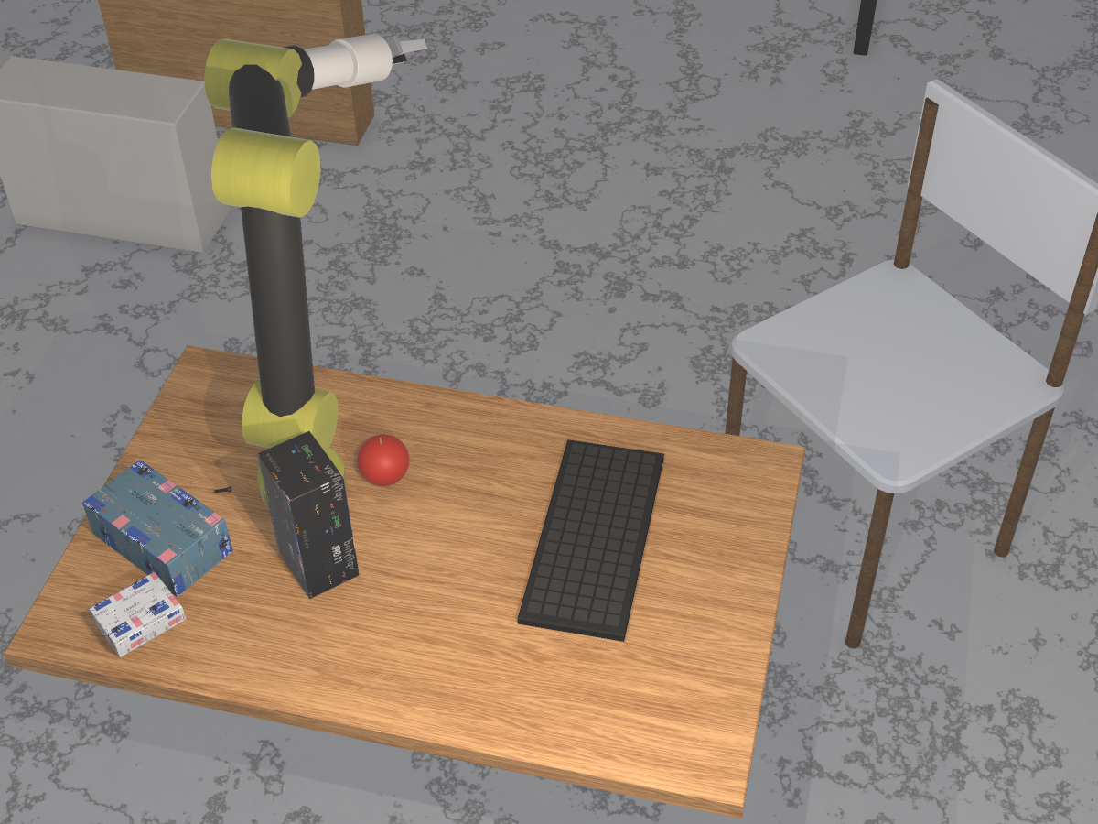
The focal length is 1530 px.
larger camera distance point x=662, y=411 or the box at x=137, y=614: point x=662, y=411
the keyboard at x=592, y=541 to the box at x=137, y=614 dist (feet): 1.8
measured depth of the keyboard at x=592, y=541 (feet): 6.3
point x=684, y=551 depth value (feet): 6.3
point x=662, y=411 / point x=205, y=49 distance (feet): 5.0
